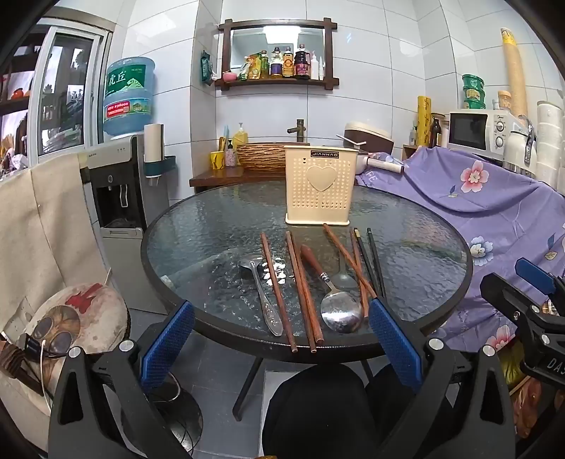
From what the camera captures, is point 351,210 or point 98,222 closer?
point 351,210

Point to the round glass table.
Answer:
[197,240]

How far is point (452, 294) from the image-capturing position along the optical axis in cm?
23.1

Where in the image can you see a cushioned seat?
(70, 318)

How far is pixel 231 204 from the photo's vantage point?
1.880 ft

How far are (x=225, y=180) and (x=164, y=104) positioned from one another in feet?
1.835

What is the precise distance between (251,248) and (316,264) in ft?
0.391

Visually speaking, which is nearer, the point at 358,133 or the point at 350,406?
the point at 350,406

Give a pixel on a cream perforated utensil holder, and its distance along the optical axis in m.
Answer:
(321, 185), 0.405 m

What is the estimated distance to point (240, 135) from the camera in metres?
1.226

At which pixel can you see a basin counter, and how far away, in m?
[261,159], 0.962 m

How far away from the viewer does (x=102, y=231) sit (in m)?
0.827

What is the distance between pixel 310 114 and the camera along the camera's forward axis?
1224 mm

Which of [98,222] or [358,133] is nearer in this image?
[98,222]

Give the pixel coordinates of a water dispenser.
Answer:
[119, 191]

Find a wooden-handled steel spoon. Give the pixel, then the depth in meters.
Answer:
[339,311], 0.216 meters

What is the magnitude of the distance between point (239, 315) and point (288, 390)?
0.680 feet

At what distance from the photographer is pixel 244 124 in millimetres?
1259

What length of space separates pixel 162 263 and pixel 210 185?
0.749 meters

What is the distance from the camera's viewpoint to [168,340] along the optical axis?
0.076 metres

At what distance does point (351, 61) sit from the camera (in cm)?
103.3

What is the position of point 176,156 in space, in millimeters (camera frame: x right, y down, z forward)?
(-544, -419, 965)

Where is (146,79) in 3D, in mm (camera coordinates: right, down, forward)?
(-636, -739, 659)
